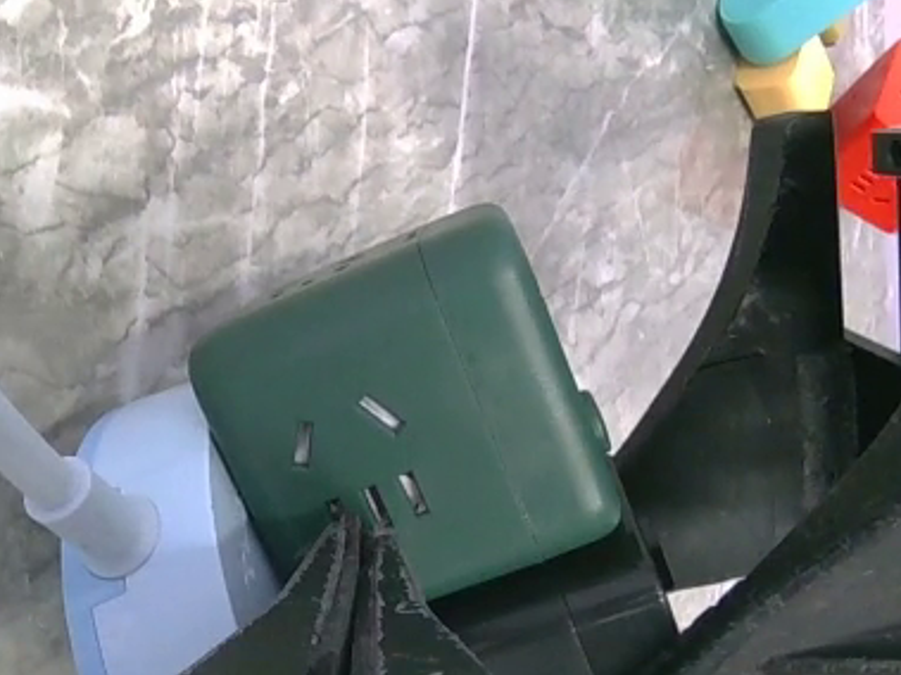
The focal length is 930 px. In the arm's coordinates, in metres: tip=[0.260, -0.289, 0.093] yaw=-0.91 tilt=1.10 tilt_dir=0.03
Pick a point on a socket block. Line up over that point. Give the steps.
Socket block: at (398, 386)
Going straight down, the gripper lands at: (94, 497)
Gap right in the picture ≈ 0.000 m
Gap up in the picture ≈ 0.026 m
Picture right, in the arm's axes = (cos(yaw), sin(yaw)) = (cos(-0.91), sin(-0.91)) = (0.614, -0.790)
Picture up, in the arm's axes = (-sin(yaw), cos(yaw)) = (0.790, 0.614)
Move = gap right × picture right + gap up × picture up = 0.000 × (0.614, -0.790) + 0.026 × (0.790, 0.614) = (0.021, 0.016) m
Target = tip + move = (0.260, -0.289) + (0.021, 0.016) = (0.281, -0.273) m
Length of the move = √(0.021² + 0.016²) = 0.026 m
Lined up already (within 0.02 m)? 0.026 ≥ 0.02, so no
